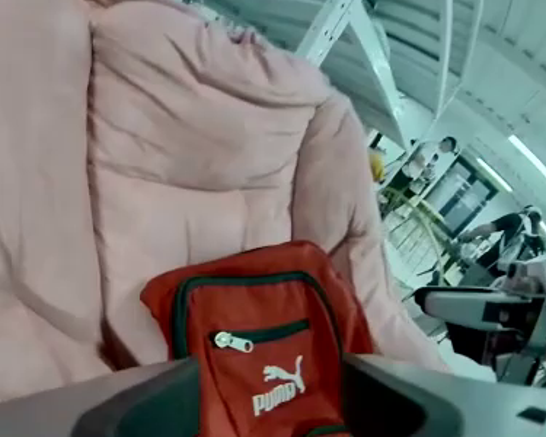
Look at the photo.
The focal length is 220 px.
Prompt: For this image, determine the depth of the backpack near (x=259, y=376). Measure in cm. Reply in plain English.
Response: Somewhere near 19.7 cm.

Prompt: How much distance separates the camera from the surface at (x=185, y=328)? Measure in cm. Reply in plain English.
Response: About 18.0 cm.

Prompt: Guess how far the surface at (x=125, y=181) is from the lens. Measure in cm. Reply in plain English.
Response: Looks like 22.2 cm.

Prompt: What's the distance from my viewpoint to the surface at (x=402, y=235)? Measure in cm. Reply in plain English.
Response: 316.4 cm or so.

